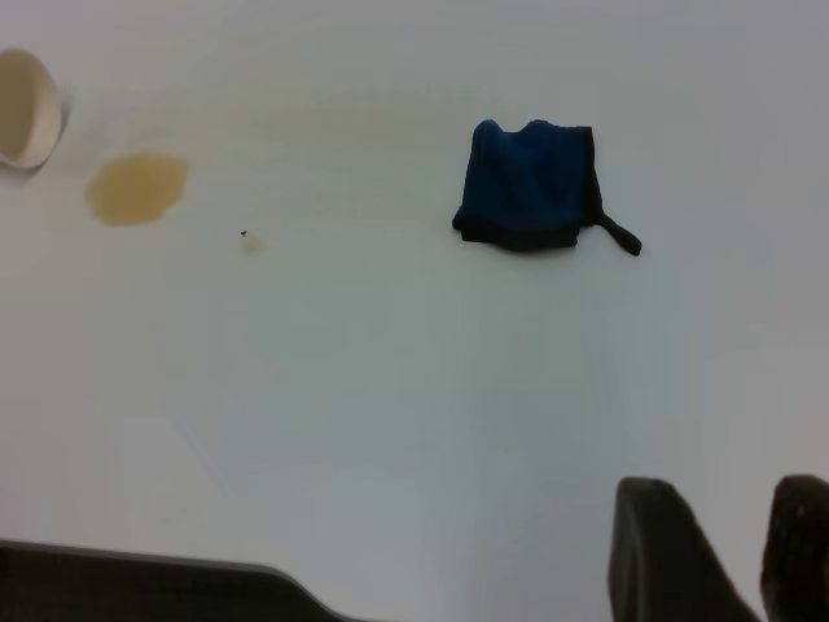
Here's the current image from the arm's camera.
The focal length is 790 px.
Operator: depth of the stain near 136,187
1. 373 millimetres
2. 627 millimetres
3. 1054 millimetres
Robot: 2
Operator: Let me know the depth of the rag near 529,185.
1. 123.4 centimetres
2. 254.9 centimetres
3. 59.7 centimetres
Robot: 3
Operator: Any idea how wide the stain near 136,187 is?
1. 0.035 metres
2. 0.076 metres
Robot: 2
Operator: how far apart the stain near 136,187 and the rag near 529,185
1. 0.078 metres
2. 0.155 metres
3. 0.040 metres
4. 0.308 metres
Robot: 4
